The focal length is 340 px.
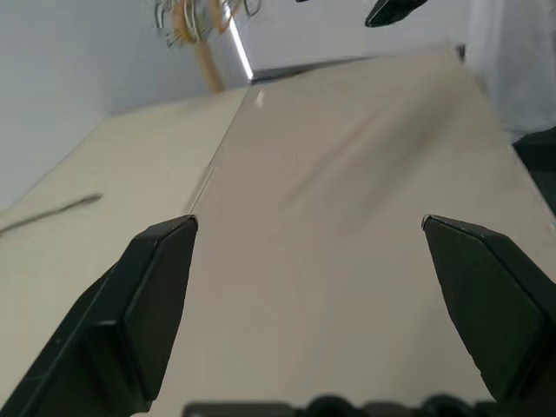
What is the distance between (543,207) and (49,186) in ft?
2.33

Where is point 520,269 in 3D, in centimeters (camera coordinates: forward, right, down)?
(6.8, 4.9, 1.2)

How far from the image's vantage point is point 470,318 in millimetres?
81

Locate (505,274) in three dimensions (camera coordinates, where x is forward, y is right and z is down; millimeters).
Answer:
(69, 46, 13)

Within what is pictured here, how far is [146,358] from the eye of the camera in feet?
0.22

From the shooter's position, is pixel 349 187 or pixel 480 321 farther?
pixel 349 187

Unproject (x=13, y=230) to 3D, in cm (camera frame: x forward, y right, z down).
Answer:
(52.4, -40.6, 3.3)

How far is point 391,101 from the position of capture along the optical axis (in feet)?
1.58

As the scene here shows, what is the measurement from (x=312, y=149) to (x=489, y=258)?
38.2cm

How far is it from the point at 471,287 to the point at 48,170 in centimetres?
76.5

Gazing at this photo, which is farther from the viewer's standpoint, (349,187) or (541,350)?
(349,187)

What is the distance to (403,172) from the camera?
14.07 inches

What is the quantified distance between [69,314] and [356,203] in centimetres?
30.2

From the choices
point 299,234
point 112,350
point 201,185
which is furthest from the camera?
point 201,185

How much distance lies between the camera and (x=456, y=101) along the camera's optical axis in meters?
0.43

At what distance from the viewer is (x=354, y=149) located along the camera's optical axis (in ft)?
1.37

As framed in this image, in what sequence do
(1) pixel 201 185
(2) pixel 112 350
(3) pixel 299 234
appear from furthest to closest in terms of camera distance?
(1) pixel 201 185 → (3) pixel 299 234 → (2) pixel 112 350

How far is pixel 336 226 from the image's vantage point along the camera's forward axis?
322 millimetres

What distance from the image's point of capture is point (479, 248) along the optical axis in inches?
3.04

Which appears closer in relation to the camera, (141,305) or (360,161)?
(141,305)

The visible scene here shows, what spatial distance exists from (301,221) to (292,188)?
0.06m

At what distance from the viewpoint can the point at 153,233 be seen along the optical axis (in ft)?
0.27
